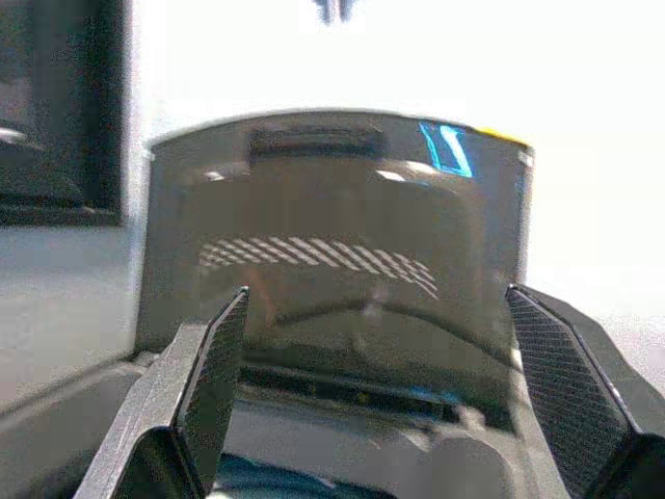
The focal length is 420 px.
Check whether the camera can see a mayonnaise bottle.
no
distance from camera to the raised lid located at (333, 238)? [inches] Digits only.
17
